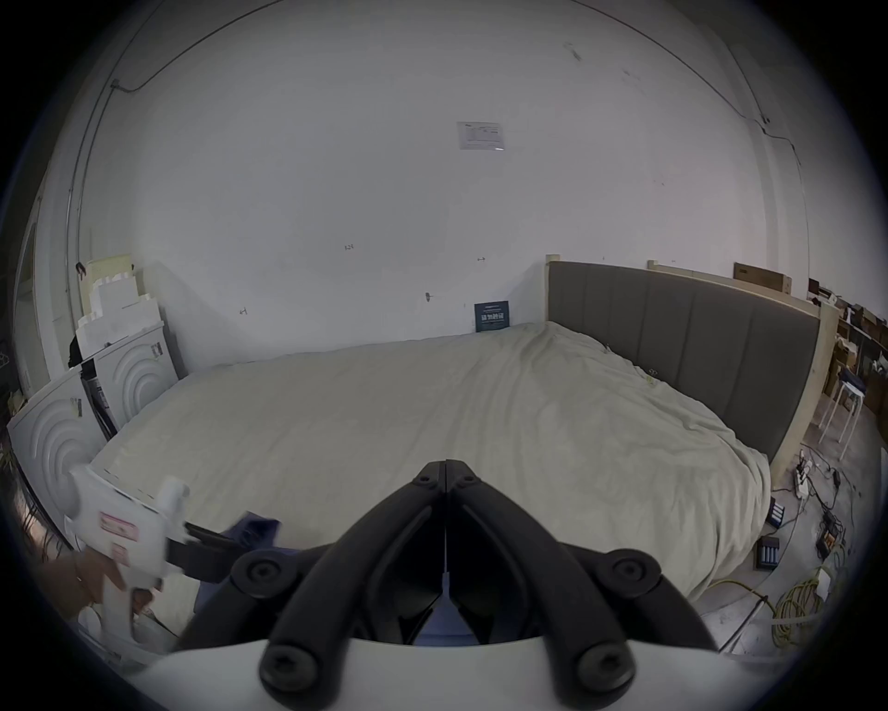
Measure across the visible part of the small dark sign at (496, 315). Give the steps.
Actual size ≈ 18.4 cm
Edges: (474, 318), (509, 314)
Size in the image = √((509 − 474)² + (318 − 314)²) = 35 px
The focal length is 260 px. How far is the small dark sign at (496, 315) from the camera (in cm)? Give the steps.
Depth = focal length × actual size / size in the image = 260 × 18.4 / 35 = 136.7 cm
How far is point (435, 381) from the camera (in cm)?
75.2
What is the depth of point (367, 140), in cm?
92.7
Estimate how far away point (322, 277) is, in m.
1.129
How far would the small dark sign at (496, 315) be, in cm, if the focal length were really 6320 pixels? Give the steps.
Depth = focal length × actual size / size in the image = 6320 × 18.4 / 35 = 3322.5 cm
